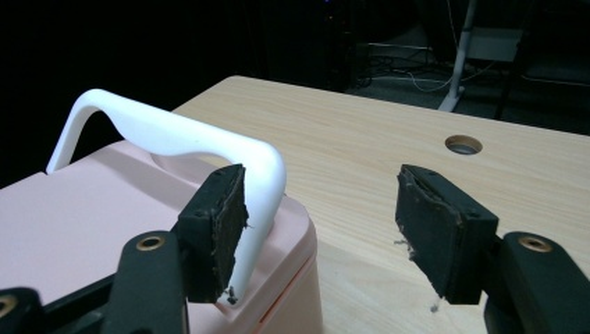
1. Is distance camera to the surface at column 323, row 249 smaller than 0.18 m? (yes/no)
no
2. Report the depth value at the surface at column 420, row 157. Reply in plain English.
0.43 m, roughly.
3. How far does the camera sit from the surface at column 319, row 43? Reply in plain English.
Roughly 1.62 m.
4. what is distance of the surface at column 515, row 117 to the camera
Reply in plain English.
Looks like 1.49 m.
